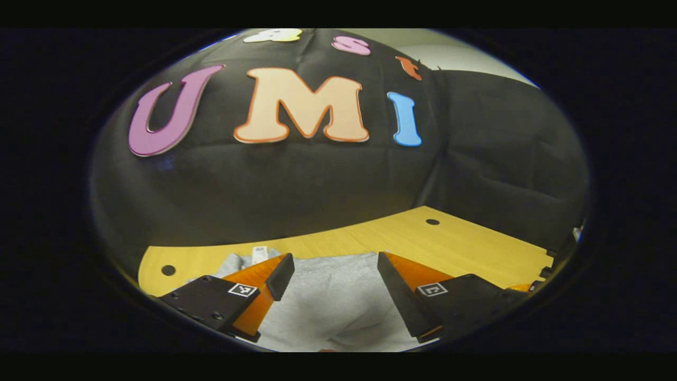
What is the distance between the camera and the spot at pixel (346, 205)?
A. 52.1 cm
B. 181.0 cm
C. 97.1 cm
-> A.
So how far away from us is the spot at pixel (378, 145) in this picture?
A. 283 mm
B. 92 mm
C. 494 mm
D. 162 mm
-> C.
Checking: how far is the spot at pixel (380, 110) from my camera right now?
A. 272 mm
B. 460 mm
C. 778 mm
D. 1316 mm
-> B.
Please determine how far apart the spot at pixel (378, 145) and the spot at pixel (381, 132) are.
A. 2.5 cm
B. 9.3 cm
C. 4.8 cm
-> C.
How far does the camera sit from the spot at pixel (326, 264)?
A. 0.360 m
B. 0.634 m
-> A.
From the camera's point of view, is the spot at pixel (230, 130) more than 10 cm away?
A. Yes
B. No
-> A.
